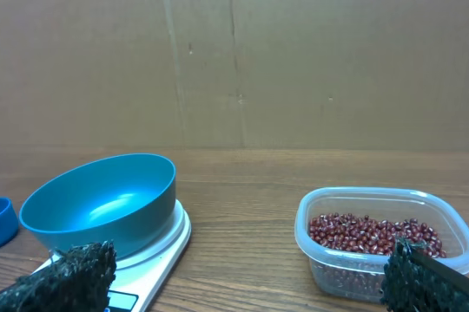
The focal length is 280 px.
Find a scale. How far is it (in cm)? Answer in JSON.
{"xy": [143, 271], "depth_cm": 31.1}
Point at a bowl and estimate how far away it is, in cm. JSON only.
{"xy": [106, 202], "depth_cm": 39.5}
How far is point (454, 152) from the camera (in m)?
0.557
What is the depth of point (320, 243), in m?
0.288
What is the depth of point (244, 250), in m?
0.360
